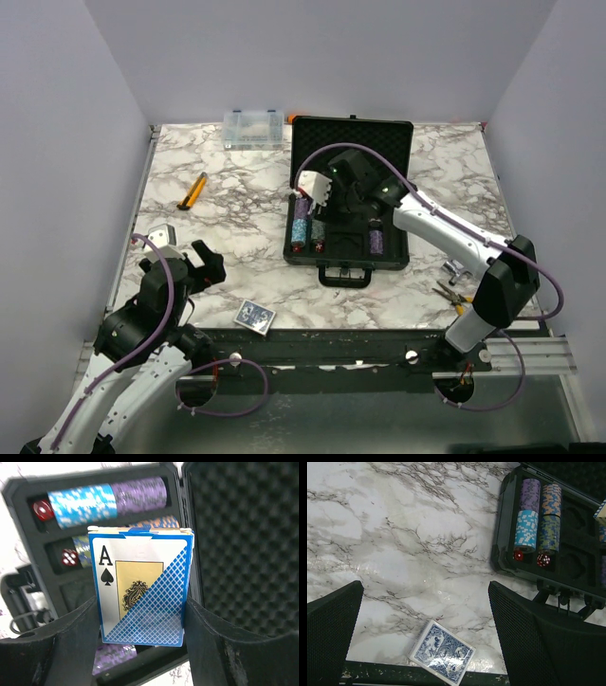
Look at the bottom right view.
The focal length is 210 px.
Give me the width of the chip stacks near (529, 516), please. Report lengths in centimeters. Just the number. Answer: 3.4
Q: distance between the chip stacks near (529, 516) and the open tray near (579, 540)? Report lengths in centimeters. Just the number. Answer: 14.0
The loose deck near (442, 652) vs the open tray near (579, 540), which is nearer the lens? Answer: loose deck
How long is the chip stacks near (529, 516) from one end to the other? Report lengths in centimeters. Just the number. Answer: 7.4
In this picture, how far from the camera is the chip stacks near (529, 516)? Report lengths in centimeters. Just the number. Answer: 36.6
